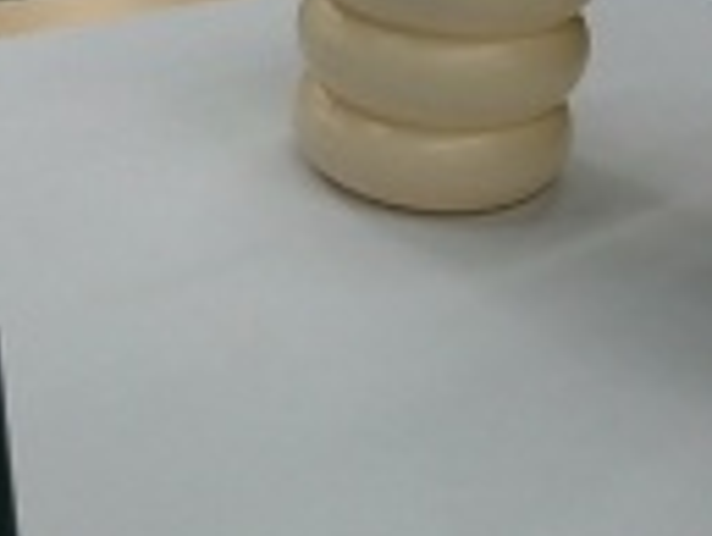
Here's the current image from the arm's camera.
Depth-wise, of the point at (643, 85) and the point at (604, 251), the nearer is the point at (604, 251).
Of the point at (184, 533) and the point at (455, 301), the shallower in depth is the point at (184, 533).
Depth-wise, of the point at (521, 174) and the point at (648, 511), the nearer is the point at (648, 511).
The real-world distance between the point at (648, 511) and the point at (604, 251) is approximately 13 centimeters.
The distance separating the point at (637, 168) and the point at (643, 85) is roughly 9 centimeters.
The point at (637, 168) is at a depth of 47 centimeters.
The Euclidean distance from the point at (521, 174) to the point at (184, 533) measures 19 centimeters.
